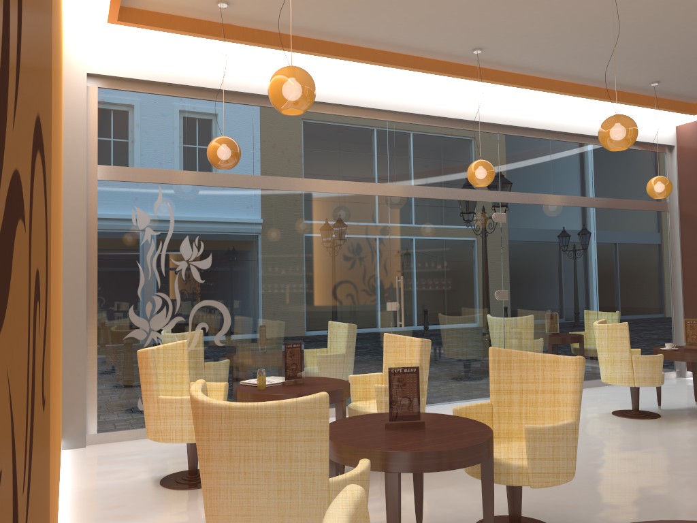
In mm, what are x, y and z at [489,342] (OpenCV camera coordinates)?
(1784, 1027, 7625)

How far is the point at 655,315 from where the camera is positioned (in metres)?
8.92

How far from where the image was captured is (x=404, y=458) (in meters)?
2.67

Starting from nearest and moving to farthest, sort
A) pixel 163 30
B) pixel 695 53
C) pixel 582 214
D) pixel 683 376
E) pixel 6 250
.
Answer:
pixel 6 250
pixel 163 30
pixel 695 53
pixel 582 214
pixel 683 376

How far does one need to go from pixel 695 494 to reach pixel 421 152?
462cm

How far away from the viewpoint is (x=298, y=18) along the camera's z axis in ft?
18.9

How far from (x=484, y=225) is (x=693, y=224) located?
3.59 metres

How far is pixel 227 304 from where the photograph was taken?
20.5 feet

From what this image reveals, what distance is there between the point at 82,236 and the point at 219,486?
4009mm

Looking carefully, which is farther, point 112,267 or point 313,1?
point 112,267

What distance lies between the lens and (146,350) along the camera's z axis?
4.26 m

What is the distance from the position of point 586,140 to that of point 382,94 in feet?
10.8

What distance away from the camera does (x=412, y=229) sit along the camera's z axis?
724 centimetres

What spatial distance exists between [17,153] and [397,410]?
270 cm

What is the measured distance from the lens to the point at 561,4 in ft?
18.3

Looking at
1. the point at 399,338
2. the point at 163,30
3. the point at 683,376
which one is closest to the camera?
the point at 399,338

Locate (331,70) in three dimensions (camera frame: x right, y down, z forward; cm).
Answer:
(-20, -215, 679)

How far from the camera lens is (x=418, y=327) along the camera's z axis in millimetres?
7201

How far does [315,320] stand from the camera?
21.8 ft

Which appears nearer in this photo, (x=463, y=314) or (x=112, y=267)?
(x=112, y=267)

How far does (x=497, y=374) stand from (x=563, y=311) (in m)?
4.76

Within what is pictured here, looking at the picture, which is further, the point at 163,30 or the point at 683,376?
the point at 683,376

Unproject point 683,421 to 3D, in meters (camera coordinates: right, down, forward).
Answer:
(3.41, 1.63, 6.14)
